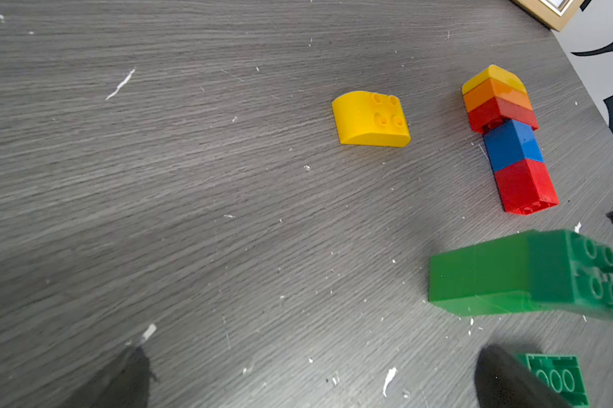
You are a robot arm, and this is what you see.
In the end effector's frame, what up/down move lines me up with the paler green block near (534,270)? down 1.2 inches
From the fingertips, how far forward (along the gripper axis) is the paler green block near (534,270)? 2.9 inches
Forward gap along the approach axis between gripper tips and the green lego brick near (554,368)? 3.9 inches
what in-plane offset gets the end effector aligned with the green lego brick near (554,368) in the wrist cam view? right 7.1 inches; down 5.6 inches
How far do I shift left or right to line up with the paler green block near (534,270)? right 4.6 inches
